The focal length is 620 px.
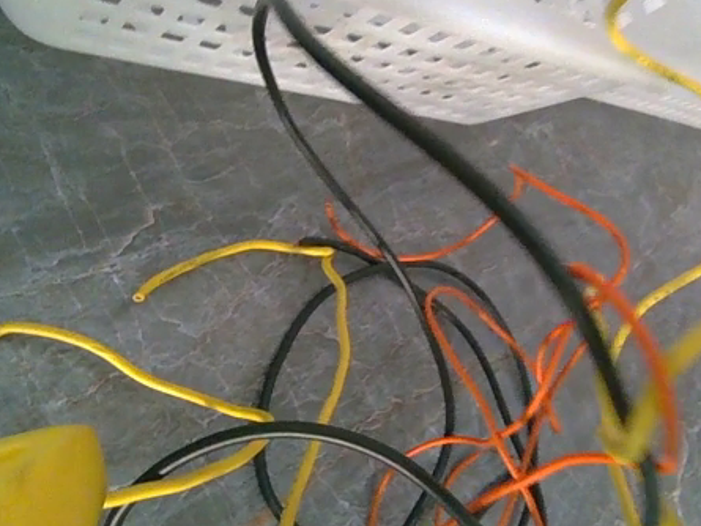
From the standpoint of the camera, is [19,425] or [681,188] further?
[681,188]

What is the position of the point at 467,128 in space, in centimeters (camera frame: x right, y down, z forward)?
(5.5, -6.4, 28.6)

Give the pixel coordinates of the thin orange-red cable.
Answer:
[621,303]

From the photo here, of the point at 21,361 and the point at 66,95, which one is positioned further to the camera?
the point at 66,95

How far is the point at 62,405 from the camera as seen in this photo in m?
0.165

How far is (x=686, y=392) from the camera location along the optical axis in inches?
12.50

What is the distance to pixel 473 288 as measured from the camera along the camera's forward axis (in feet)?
0.836

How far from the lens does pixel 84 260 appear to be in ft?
0.585

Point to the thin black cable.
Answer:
(440,153)

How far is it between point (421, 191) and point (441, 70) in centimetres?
6.9

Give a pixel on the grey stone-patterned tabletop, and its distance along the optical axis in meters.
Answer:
(54, 191), 0.179 meters

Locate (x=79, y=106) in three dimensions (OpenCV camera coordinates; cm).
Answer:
(-8.2, -4.8, 19.0)

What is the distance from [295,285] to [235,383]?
39 mm

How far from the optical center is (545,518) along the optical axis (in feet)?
0.780

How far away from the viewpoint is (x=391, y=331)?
0.228 metres

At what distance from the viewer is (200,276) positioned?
0.195 m

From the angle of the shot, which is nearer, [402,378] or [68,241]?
[68,241]

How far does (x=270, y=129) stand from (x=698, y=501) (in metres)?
0.266

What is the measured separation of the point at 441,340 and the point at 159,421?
10.7 cm

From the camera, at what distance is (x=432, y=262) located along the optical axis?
24.5cm
